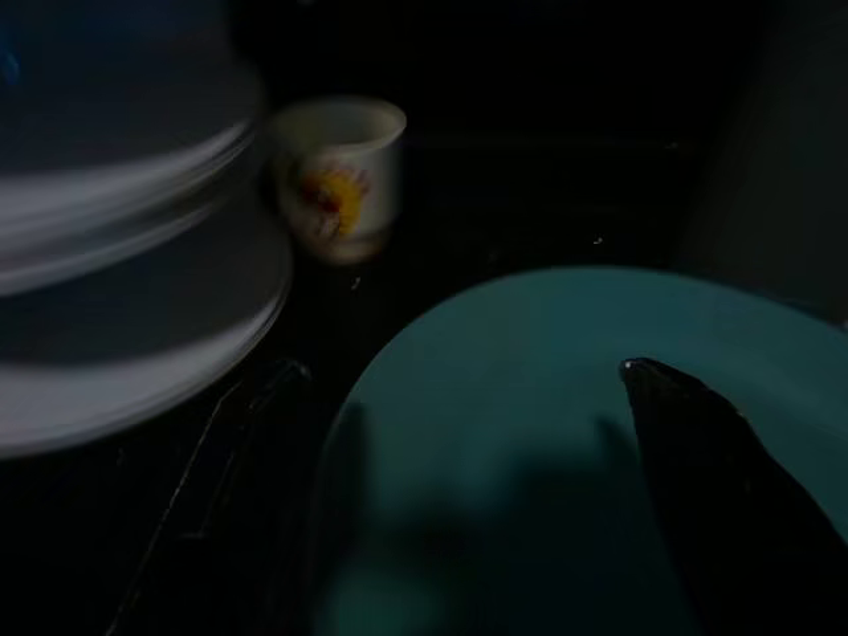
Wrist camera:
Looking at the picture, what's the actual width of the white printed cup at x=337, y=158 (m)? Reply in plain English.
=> Measured across, the white printed cup at x=337, y=158 comes to 0.074 m.
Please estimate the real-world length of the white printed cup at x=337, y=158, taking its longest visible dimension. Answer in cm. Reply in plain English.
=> Measured along its longest side, the white printed cup at x=337, y=158 is about 11.1 cm.
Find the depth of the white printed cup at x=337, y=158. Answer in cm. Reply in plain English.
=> The white printed cup at x=337, y=158 sits 30.7 cm from the camera.
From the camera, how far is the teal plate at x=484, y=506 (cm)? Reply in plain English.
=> The depth of the teal plate at x=484, y=506 is 13.6 cm.
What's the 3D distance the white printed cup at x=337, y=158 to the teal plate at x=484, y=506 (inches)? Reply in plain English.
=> Straight-line distance, the white printed cup at x=337, y=158 to the teal plate at x=484, y=506: 9.0 in.
